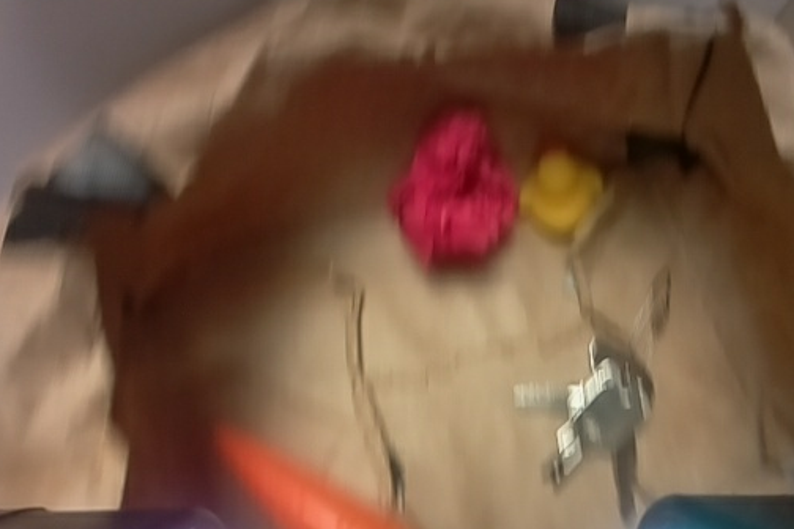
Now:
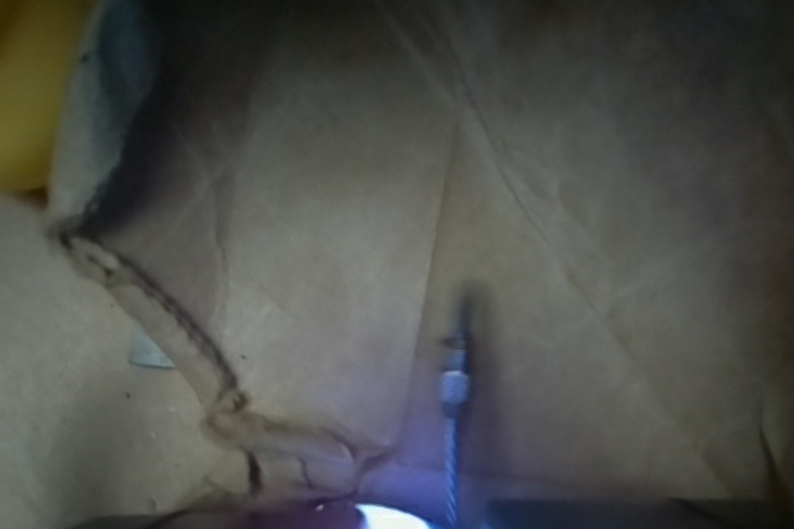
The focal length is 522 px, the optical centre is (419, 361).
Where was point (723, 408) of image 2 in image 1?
[748, 362]
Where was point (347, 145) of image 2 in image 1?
[641, 244]
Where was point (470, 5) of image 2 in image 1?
[692, 212]
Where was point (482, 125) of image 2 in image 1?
[686, 248]
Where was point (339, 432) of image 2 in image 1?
[616, 327]
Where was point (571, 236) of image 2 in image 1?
[706, 290]
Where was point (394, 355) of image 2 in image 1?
[638, 310]
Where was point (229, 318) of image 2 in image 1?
[593, 284]
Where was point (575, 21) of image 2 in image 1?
[724, 225]
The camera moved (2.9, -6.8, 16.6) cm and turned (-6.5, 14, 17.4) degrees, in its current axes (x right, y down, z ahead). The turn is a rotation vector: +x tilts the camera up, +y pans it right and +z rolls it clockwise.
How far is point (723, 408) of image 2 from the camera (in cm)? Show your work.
In image 1: (748, 362)
Lens distortion: too large to triangulate
Estimated depth ~ 8.0 cm
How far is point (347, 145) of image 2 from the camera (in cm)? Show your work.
In image 1: (641, 244)
Lens distortion: small
With the camera's turn undone = (641, 244) rotated by (6.5, -14, -17.4) degrees = (457, 148)
Shift in x = 457 - 347 = 110 px
Pixels from centre = 457 - 419 = 38 px
Depth = (focal length * move right - pixels from centre * move ahead) / shift = (522 * 2.9 - 38 * 16.6) / 110 = (1513.8 - 630.8) / 110 = 883 / 110 = 8.0 cm
